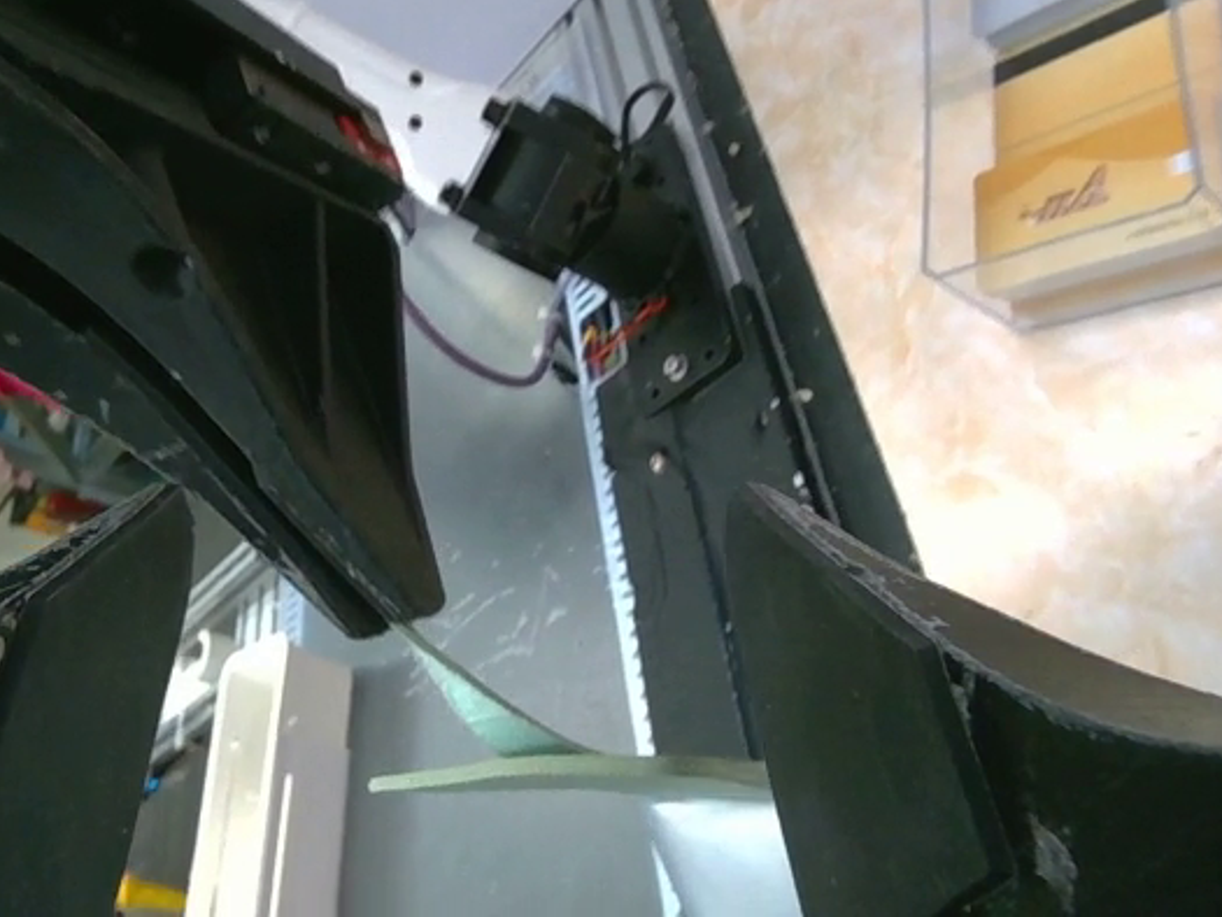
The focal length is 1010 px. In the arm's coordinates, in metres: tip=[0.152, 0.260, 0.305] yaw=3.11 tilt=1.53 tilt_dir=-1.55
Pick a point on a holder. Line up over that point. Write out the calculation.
Holder: at (1090, 143)
Where the gripper would land: (1218, 801)
Error right in the image ~ 0.055 m, after correcting for the viewing angle (in raw pixels, the point is left of the landing spot)
Error up in the image ~ 0.220 m
Image right, in the arm's axes = (cos(yaw), sin(yaw)) = (cos(3.11), sin(3.11)) = (-1.000, 0.032)
Image up, in the arm's axes = (-sin(yaw), cos(yaw)) = (-0.032, -1.000)
Move = error right * image right + error up * image up = 0.055 * (-1.000, 0.032) + 0.220 * (-0.032, -1.000) = (-0.062, -0.218) m
New position = tip + move = (0.152, 0.260) + (-0.062, -0.218) = (0.090, 0.042) m
Distance to move = sqrt((-0.062)**2 + (-0.218)**2) = 0.227 m
Lined up already (within 0.02 m)? 0.227 >= 0.02, so no
